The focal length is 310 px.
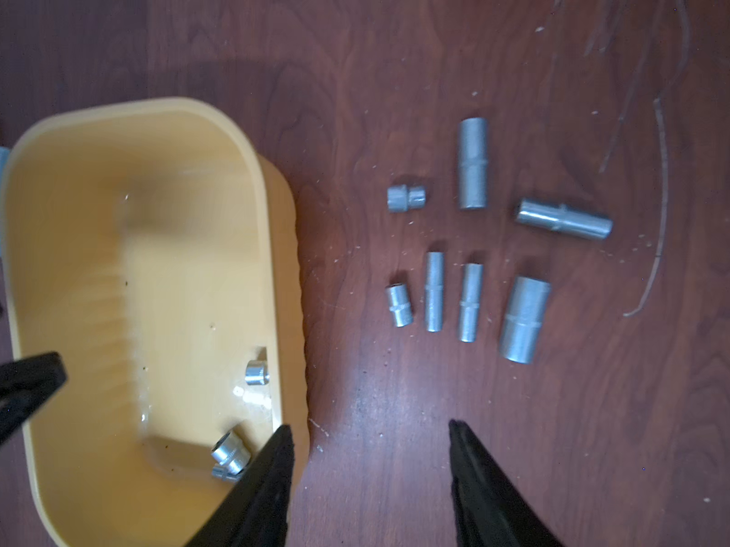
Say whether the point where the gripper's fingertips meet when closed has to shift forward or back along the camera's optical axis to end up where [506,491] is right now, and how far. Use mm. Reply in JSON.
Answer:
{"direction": "back", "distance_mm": 29}

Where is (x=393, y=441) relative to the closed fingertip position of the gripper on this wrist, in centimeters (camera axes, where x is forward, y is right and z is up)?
(11.4, 1.5, -5.7)

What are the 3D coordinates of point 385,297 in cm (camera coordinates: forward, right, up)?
(20.3, 1.4, -1.5)

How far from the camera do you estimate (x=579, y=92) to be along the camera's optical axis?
16.8cm

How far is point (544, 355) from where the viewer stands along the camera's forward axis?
18.5cm

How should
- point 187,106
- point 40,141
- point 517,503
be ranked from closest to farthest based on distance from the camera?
1. point 517,503
2. point 187,106
3. point 40,141

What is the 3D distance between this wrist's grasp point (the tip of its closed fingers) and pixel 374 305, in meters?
0.113

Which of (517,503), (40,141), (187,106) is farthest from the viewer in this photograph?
(40,141)

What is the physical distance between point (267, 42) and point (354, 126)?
8.1 cm

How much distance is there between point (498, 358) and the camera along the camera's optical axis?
0.191 meters

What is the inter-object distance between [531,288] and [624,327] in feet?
0.211

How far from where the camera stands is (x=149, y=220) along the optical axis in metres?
0.230

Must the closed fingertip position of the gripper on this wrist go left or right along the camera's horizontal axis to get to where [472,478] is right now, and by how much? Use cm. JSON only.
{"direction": "right", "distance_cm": 2.2}

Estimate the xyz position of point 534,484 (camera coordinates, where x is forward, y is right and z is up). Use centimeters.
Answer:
(19.3, 10.8, -12.5)

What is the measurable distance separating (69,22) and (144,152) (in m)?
0.134

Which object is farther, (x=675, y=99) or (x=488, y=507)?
(x=675, y=99)

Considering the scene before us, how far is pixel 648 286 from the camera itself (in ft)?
0.557

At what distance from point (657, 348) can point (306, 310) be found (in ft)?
0.707

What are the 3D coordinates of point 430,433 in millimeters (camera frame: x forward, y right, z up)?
(204, 44, -99)

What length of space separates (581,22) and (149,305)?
1.078ft

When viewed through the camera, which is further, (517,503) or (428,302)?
(428,302)

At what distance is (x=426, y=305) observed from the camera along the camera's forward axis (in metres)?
0.190

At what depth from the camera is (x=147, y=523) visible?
212mm

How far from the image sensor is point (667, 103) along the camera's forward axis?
160 mm

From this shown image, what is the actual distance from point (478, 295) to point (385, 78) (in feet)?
0.454

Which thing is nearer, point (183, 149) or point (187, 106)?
point (187, 106)

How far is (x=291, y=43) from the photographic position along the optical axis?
0.663ft
